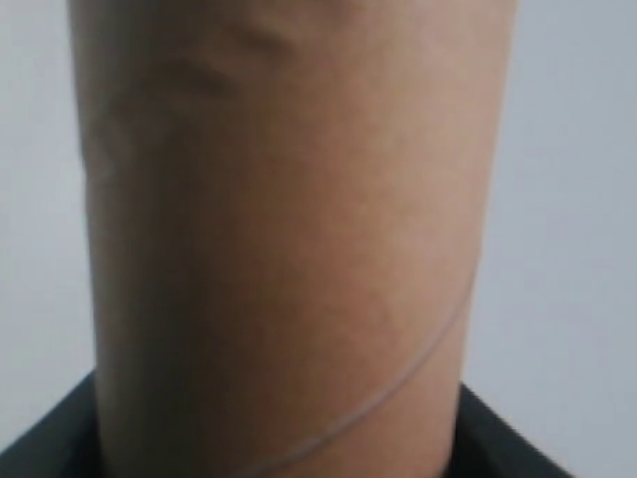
In this image, the depth of the spot at pixel 169,455 is roughly 7.8 cm.
Comparing the spot at pixel 459,432 and the spot at pixel 614,435, the smaller distance from the camera belongs to the spot at pixel 459,432.
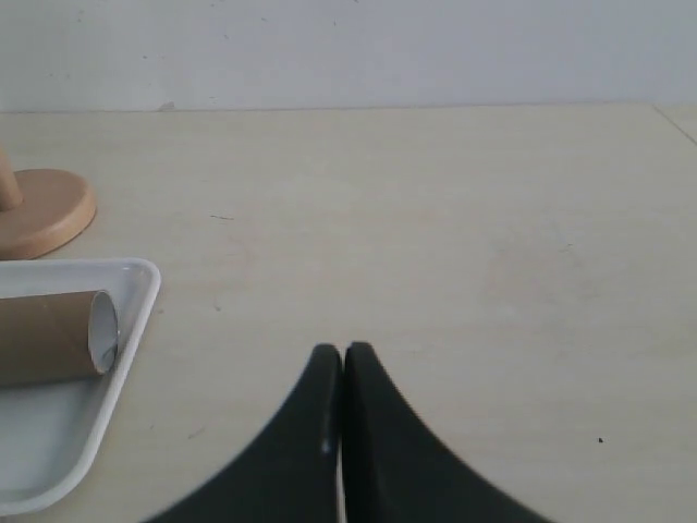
In this image, the depth of the spot at pixel 587,63 is roughly 63.8 cm.
Comparing the spot at pixel 223,178 and the spot at pixel 429,55, the smaller distance from the camera belongs to the spot at pixel 223,178.
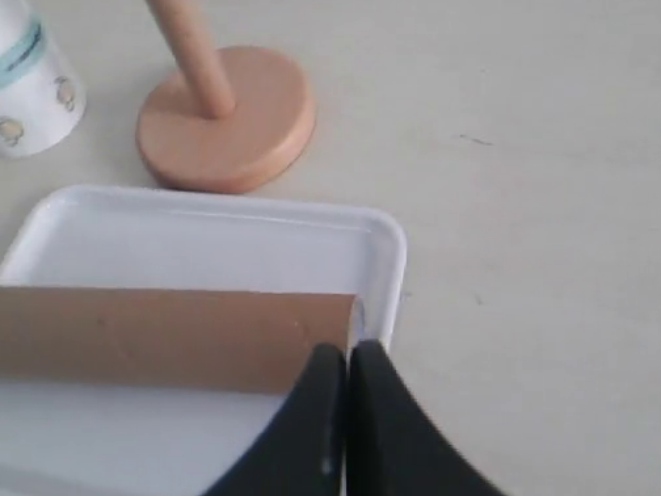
In this image, the depth of the spot at pixel 485,249 is roughly 38.0 cm.
Comparing the spot at pixel 181,230 and the spot at pixel 211,360, the smaller distance from the camera belongs to the spot at pixel 211,360.
